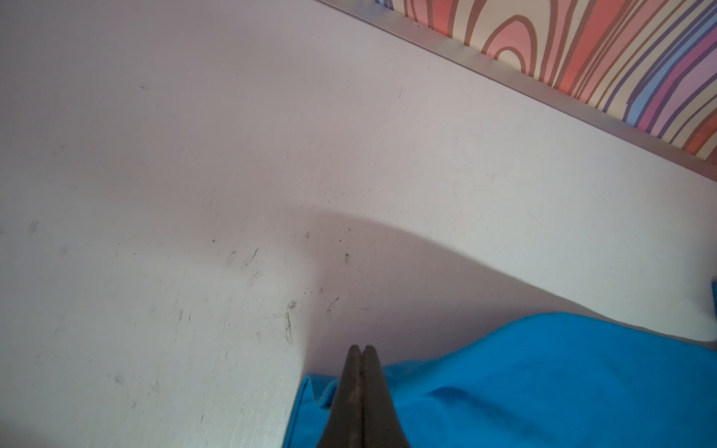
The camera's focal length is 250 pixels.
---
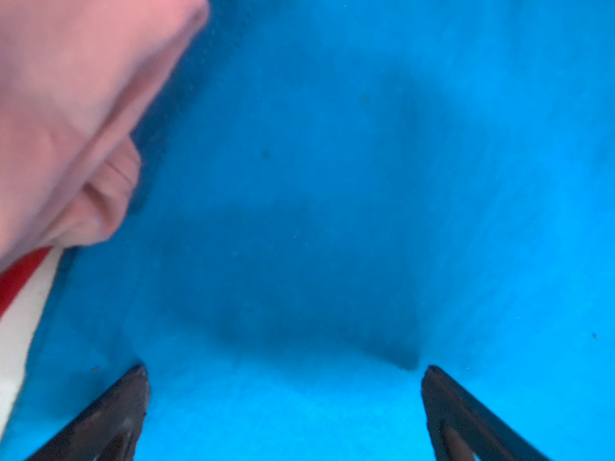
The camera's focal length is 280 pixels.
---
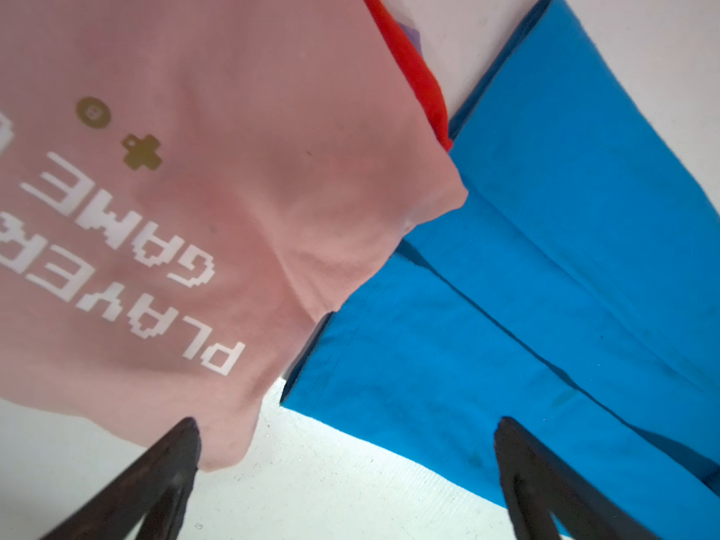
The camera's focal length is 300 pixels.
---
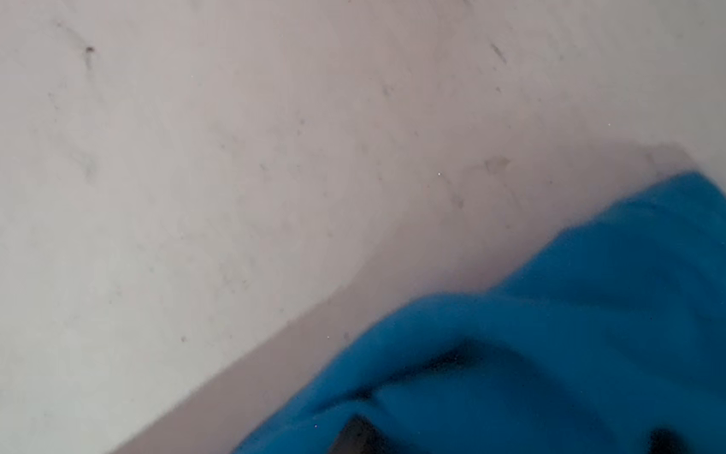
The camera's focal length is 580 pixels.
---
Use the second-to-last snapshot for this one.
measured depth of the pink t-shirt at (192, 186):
10cm
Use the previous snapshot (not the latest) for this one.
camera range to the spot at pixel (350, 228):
13cm
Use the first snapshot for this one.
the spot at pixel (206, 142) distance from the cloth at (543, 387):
29cm
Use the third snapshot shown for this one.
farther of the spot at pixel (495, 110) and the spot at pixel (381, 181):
The spot at pixel (495, 110)
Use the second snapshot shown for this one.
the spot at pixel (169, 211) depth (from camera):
8cm
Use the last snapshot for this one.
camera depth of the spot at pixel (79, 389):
14cm
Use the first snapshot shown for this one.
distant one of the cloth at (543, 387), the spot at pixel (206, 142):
The cloth at (543, 387)
